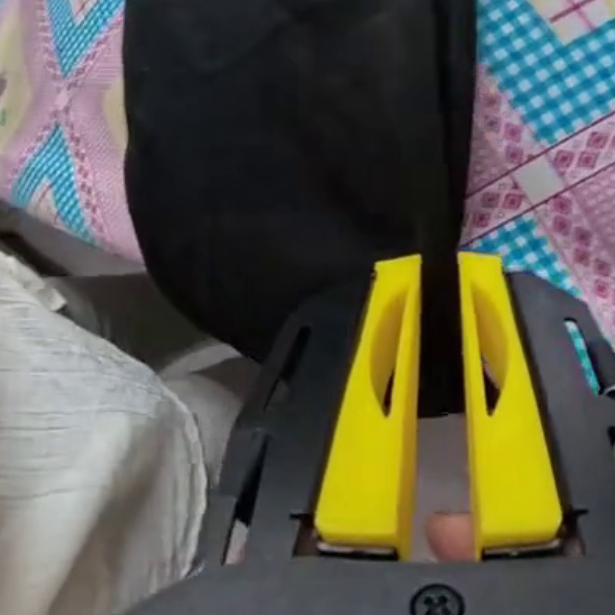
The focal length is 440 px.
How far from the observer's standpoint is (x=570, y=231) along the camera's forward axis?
0.18 m

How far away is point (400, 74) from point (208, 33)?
0.443 ft

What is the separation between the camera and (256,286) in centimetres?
26.9

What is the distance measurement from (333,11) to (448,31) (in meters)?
0.07

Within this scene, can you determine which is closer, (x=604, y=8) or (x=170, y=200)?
(x=604, y=8)

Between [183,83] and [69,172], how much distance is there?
17.4 cm

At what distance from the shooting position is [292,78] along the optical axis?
0.23 meters

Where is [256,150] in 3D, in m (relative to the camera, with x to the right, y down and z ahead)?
(-0.033, -0.090, 0.254)

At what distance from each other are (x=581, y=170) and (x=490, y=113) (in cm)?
5.3

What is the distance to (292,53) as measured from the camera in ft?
0.75

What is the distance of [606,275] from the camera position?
173 millimetres

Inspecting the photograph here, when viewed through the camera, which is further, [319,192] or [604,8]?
[319,192]

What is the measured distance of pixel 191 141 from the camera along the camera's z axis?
0.901 feet

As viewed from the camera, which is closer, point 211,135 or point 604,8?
point 604,8

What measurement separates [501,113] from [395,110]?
5.4 cm

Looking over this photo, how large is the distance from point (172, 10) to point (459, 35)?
19.9cm

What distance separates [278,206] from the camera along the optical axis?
0.836ft

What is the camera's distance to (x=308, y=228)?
0.815 ft

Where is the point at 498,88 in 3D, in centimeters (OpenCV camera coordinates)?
(8.8, -10.8, 18.3)

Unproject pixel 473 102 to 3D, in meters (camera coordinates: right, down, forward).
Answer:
(0.077, -0.102, 0.191)

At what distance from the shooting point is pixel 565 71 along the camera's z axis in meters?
0.16
